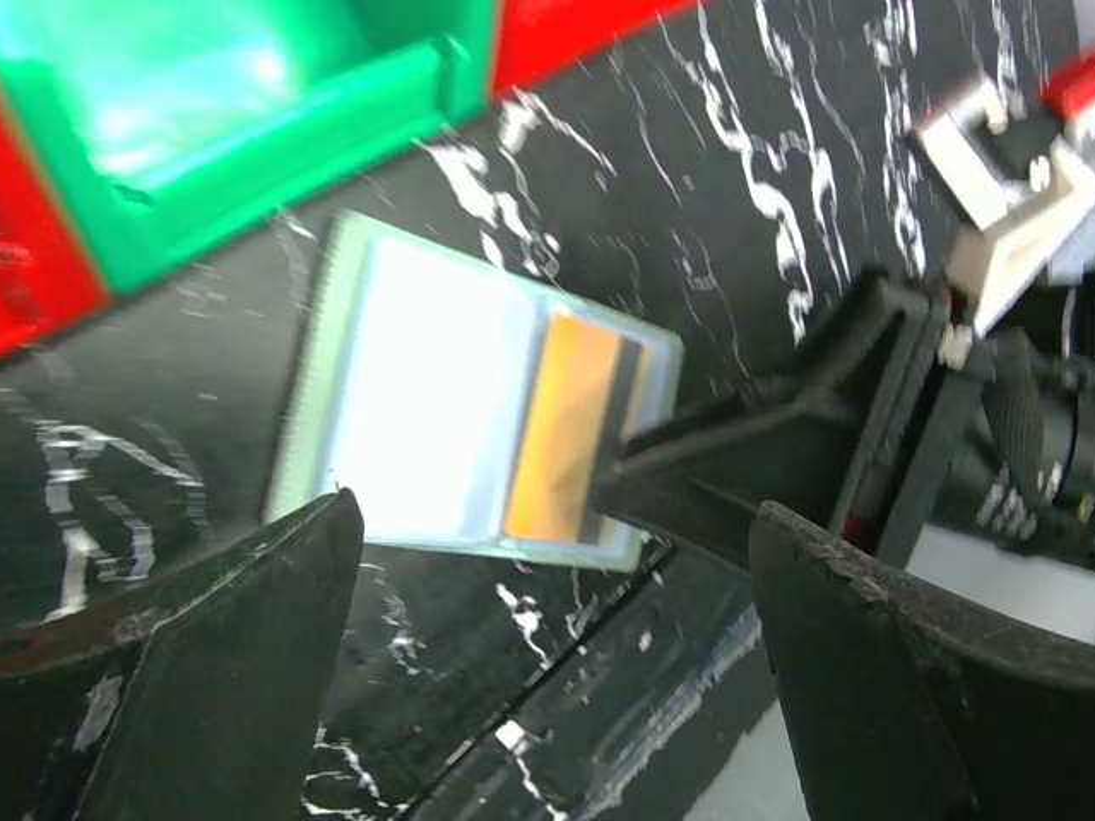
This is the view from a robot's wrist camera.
Prompt: Versus the gold credit card, is the green bin located at (202,106) further right or further left in the image?
Response: left

Prompt: Tell me whether the green bin located at (202,106) needs to go down or up in the image to reach the gold credit card.
Response: down

